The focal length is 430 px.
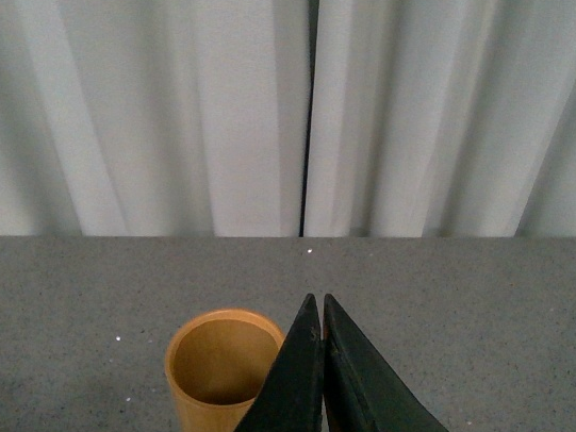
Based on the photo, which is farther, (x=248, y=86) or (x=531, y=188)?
(x=531, y=188)

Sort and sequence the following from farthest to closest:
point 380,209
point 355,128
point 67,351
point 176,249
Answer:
point 380,209, point 176,249, point 355,128, point 67,351

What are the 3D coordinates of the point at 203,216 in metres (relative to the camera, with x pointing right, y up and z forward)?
(-0.125, -0.001, 0.628)

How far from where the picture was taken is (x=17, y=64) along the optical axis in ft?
1.612

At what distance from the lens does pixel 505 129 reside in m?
0.560

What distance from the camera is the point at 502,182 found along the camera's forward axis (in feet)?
1.941

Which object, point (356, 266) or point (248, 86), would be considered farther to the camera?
point (356, 266)

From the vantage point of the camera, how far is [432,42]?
475mm

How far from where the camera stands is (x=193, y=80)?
0.510 m

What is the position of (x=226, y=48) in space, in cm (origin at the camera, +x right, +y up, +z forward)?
(-6.7, 18.2, 45.4)

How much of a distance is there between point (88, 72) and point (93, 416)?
0.349 meters

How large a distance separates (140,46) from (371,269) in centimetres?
38.7

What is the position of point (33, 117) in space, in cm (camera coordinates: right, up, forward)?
(-33.1, 12.8, 53.4)

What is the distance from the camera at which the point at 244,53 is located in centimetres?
45.5

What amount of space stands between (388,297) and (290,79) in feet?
0.925

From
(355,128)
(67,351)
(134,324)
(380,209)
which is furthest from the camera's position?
(380,209)

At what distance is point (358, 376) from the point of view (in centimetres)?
7.3

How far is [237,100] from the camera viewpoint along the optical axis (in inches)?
19.24

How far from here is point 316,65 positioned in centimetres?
48.4

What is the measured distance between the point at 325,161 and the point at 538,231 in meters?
0.376

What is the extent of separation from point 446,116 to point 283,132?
19.9cm

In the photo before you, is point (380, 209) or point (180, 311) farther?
point (380, 209)

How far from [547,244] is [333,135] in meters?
0.351
